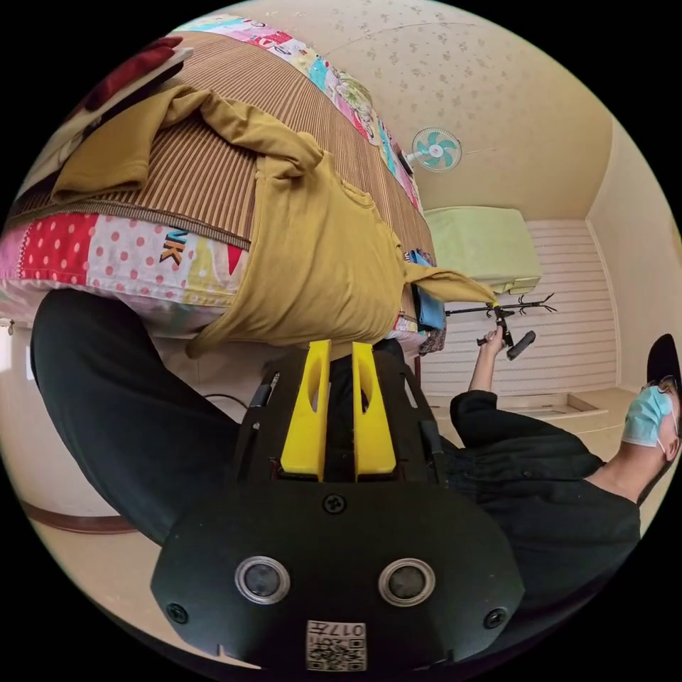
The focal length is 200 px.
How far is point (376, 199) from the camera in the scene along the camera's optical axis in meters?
0.541

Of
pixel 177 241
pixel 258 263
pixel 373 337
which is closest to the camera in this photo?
pixel 177 241

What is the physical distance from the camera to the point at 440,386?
2369 mm

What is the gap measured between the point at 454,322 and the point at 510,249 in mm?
1083

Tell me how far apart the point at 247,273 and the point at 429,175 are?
6.735 ft

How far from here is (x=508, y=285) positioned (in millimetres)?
1662

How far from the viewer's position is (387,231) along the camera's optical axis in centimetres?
52.9

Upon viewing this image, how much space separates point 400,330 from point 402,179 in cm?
99.3

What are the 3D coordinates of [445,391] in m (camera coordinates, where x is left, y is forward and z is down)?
(-1.287, 2.330, 0.565)

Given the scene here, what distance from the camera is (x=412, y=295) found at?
27.76 inches

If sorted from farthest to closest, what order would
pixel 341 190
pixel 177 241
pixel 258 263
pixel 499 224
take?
pixel 499 224 > pixel 341 190 > pixel 258 263 > pixel 177 241

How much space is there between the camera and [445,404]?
228.6 cm

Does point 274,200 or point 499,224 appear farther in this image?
point 499,224

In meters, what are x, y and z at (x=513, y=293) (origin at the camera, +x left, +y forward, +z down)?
(-1.879, 1.720, -0.587)

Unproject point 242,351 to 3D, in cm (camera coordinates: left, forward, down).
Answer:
(42.2, 76.9, 2.0)

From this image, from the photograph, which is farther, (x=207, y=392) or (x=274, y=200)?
(x=207, y=392)

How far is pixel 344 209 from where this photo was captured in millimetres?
345

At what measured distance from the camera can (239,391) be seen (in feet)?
2.467

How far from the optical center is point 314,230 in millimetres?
270

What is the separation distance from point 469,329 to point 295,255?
243.3 centimetres

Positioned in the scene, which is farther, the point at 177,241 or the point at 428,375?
the point at 428,375

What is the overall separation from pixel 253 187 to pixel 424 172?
193.8cm

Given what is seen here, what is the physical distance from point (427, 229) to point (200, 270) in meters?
1.383
